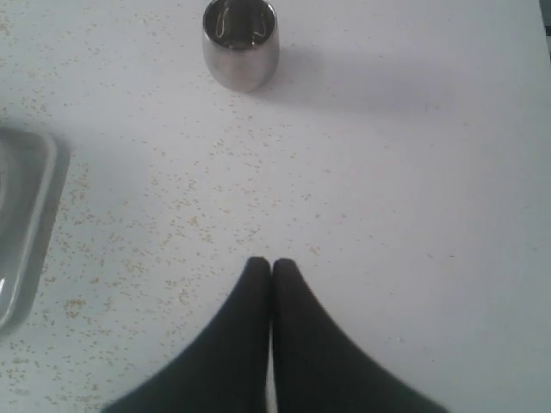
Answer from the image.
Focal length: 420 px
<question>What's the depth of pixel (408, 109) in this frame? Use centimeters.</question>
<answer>47.0</answer>
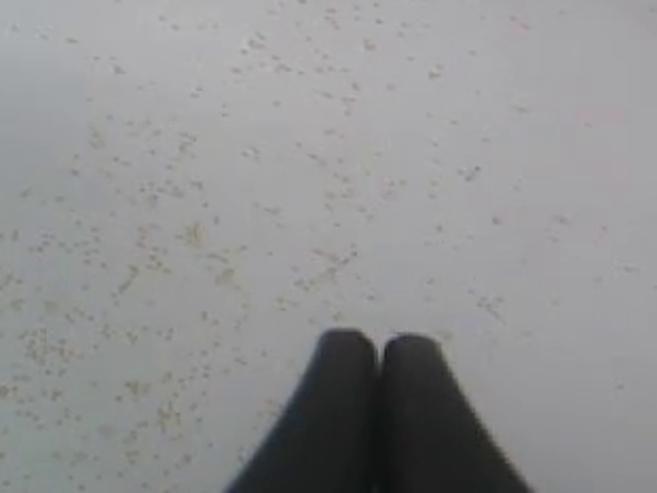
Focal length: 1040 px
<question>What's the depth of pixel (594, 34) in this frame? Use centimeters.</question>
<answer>42.9</answer>
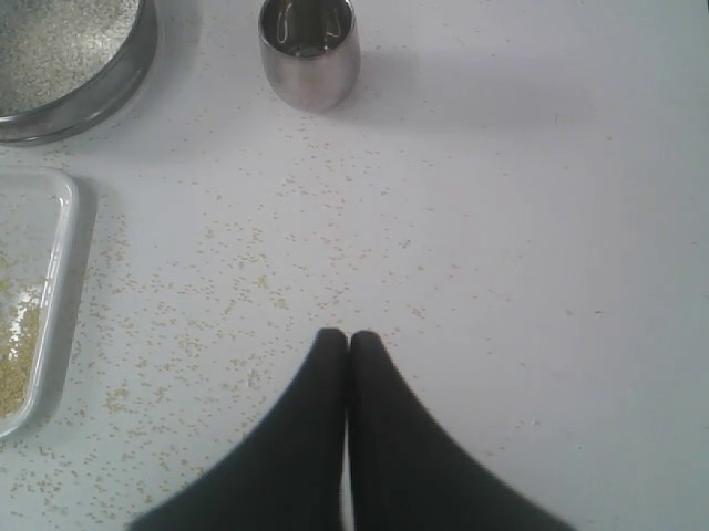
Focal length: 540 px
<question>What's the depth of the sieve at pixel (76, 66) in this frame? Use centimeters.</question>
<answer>47.9</answer>
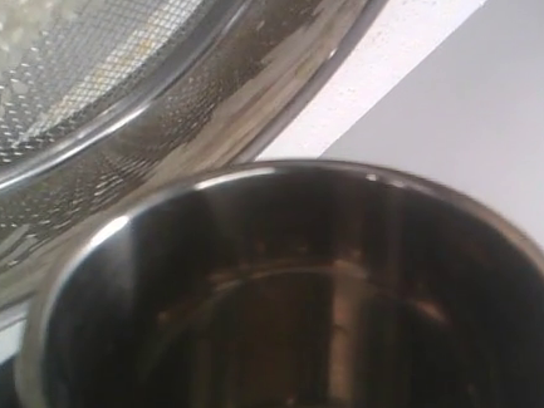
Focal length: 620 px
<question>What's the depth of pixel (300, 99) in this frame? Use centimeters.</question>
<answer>19.7</answer>
